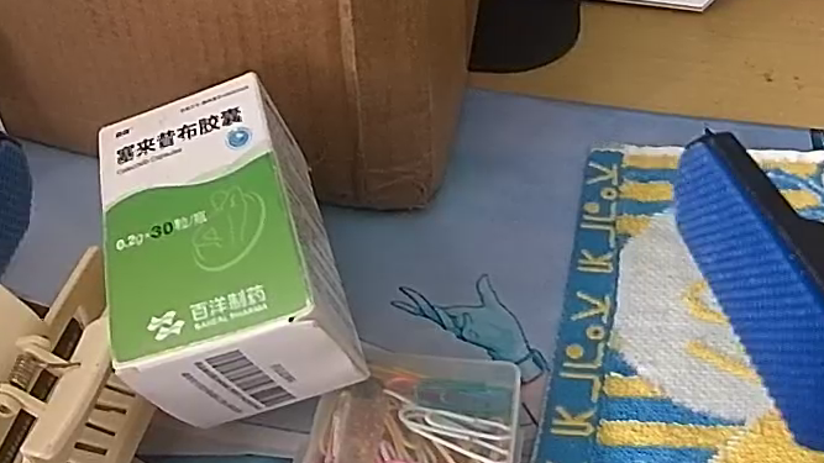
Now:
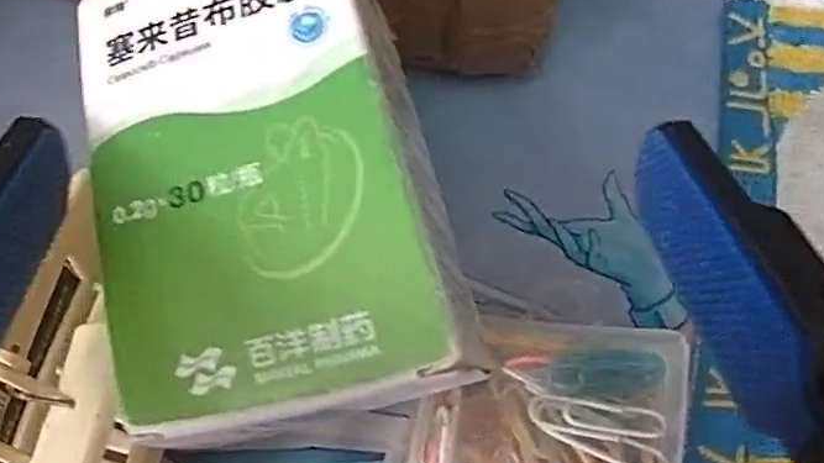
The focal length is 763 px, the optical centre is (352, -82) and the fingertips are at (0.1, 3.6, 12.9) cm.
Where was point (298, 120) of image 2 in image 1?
[230, 188]
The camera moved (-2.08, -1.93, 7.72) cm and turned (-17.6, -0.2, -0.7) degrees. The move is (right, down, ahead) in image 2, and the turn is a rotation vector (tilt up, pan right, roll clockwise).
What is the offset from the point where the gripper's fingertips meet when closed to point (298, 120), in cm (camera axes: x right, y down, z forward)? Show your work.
Same point in image 1: (230, 188)
Lens distortion: too large to triangulate
Depth ≈ 10.3 cm
Right of the camera = (x - centre x) · depth / focal length = (298 - 352) · 10.3 / 763 = -0.7 cm
Down from the camera = (y - centre y) · depth / focal length = (120 - (-82)) · 10.3 / 763 = 2.7 cm
From the fingertips = (right, down, depth) - fingertips = (-0.7, 2.7, 10.3) - (0.1, 3.6, 12.9) = (-0.8, -0.9, -2.6) cm
Would the fingertips close on that exact spot? maybe
